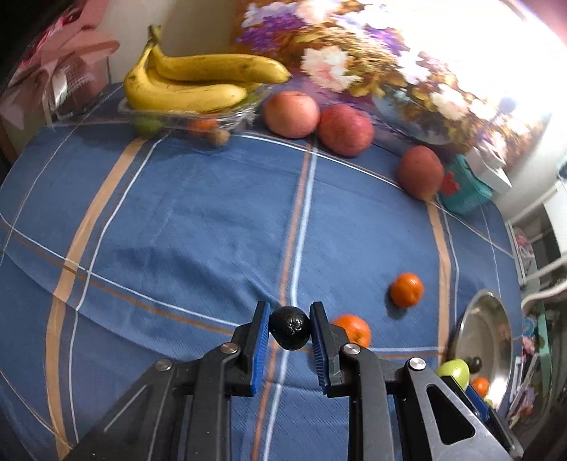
**Compare the depth of the surface at (256, 345) and the surface at (266, 125); which is closer to the camera?**
surface at (256, 345)

**Compare the depth of the surface at (413, 93) and the surface at (168, 235); which is closer to the camera?**
surface at (168, 235)

**please estimate depth for the surface at (277, 239)
[cm] Number only.**
20.5

